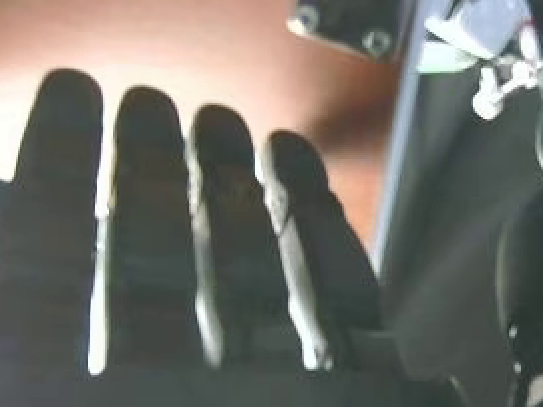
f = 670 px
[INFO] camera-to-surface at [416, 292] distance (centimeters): 104
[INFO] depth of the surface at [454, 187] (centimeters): 94
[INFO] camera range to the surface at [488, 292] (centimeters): 102
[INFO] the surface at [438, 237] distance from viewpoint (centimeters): 98
